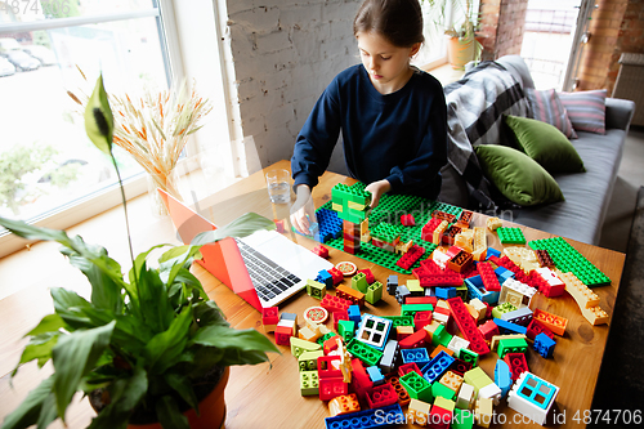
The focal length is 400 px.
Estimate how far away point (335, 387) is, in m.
0.71
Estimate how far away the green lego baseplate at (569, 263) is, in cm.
101.5
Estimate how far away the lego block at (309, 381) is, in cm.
71.2
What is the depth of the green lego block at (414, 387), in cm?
70.6
